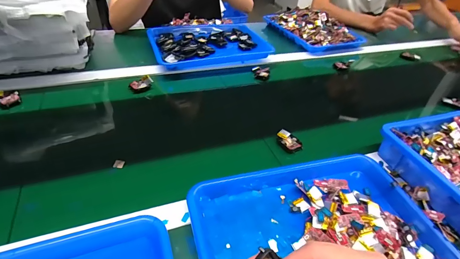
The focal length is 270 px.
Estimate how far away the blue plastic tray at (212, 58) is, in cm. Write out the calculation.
Edges: (153, 52), (265, 40)
Actual span ≈ 34.5 cm
Apparent span = √((265 − 153)² + (52 − 40)²) = 113 px
Distance = focal length × actual span / apparent span = 270 × 34.5 / 113 = 82.4 cm
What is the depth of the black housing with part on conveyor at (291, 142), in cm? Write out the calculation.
Edges: (278, 131), (300, 150)
Actual span ≈ 5.7 cm
Apparent span = √((300 − 278)² + (150 − 131)²) = 29 px
Distance = focal length × actual span / apparent span = 270 × 5.7 / 29 = 53.1 cm
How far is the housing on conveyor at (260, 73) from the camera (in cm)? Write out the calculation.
Edges: (251, 71), (270, 71)
Actual span ≈ 5.1 cm
Apparent span = 270 − 251 = 19 px
Distance = focal length × actual span / apparent span = 270 × 5.1 / 19 = 72.5 cm
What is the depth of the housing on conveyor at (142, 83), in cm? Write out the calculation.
Edges: (131, 90), (152, 79)
Actual span ≈ 5.6 cm
Apparent span = √((152 − 131)² + (90 − 79)²) = 24 px
Distance = focal length × actual span / apparent span = 270 × 5.6 / 24 = 63.0 cm
